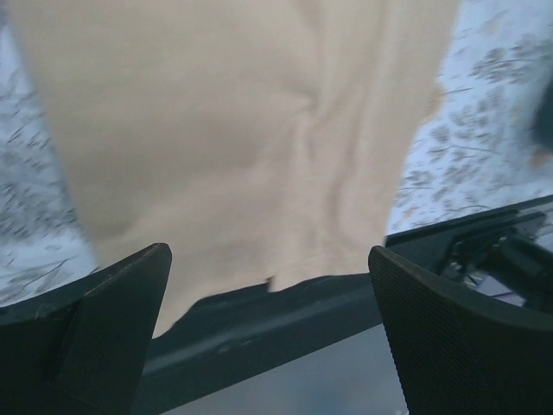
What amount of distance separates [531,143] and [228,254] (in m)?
0.33

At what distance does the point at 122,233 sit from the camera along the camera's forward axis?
177mm

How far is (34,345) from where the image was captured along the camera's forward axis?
0.07m

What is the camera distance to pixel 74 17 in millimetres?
123

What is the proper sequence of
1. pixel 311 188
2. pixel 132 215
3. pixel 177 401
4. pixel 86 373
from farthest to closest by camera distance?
1. pixel 177 401
2. pixel 311 188
3. pixel 132 215
4. pixel 86 373

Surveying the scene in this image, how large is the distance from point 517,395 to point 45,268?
0.19 meters

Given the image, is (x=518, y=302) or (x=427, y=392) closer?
(x=427, y=392)

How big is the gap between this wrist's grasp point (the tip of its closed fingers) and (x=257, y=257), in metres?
0.09

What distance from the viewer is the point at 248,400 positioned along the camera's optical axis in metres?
0.34

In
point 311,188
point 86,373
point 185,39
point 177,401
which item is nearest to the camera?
point 86,373

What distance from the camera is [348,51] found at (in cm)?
18.5

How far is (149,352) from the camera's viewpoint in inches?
9.20

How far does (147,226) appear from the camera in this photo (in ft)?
0.60

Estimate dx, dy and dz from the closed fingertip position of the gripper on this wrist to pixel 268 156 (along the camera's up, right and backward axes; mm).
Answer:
(49, 1, -46)

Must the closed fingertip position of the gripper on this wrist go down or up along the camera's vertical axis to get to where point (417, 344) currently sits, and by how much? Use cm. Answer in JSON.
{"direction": "down", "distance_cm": 2.2}

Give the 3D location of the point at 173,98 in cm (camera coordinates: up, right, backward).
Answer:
(5.1, -4.4, -15.4)

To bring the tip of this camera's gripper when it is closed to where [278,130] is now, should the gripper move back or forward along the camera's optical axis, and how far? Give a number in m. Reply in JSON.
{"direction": "forward", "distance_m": 0.041}

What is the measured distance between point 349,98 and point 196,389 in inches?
10.06

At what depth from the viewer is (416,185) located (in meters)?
0.28

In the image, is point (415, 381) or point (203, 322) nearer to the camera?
point (415, 381)

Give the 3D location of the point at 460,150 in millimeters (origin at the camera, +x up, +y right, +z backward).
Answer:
(51, 163, -286)

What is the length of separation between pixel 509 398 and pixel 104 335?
0.10 metres

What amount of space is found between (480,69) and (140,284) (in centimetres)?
26.8

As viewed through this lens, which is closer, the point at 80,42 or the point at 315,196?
the point at 80,42

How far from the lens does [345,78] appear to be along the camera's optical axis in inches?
7.60

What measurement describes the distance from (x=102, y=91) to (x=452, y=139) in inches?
10.02

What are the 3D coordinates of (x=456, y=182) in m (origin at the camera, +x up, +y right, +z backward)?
(0.026, 0.172, -0.310)
